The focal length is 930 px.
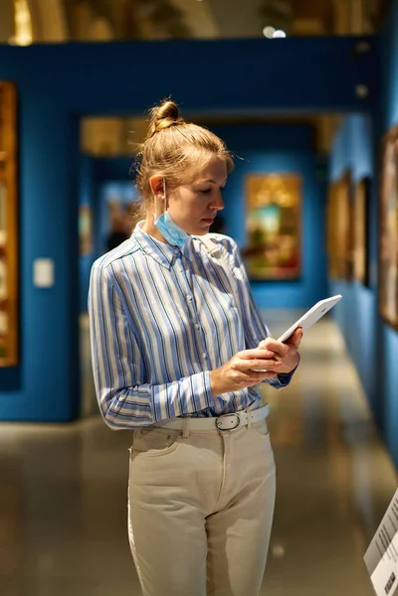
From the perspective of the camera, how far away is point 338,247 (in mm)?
15031

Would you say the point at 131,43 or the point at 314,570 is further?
the point at 131,43

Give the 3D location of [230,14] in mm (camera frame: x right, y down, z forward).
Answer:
(272, -2461, 8070)

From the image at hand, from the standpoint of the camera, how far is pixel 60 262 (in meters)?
8.31

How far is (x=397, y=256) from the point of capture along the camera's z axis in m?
6.34

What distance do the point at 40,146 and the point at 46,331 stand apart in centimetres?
165

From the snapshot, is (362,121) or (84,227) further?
(84,227)

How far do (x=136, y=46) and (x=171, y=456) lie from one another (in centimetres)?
649

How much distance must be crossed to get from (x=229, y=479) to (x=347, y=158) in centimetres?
1125

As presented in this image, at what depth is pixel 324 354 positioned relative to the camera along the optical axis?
13.4m

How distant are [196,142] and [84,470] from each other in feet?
15.5

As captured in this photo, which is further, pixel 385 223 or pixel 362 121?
pixel 362 121

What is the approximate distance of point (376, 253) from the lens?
8188 millimetres

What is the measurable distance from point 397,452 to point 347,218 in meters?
6.61

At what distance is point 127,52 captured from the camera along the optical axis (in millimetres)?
8156

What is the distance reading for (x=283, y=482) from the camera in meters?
6.20

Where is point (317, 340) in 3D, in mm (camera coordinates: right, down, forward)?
(1942, 691, 15219)

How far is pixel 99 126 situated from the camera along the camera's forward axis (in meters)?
23.4

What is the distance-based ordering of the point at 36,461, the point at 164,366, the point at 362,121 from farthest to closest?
the point at 362,121 → the point at 36,461 → the point at 164,366

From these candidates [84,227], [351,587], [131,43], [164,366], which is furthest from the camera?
[84,227]

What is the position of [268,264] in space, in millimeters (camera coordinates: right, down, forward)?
(1599, -771, 21547)

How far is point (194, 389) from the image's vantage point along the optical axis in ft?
7.11

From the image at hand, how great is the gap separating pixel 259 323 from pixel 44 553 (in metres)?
2.79
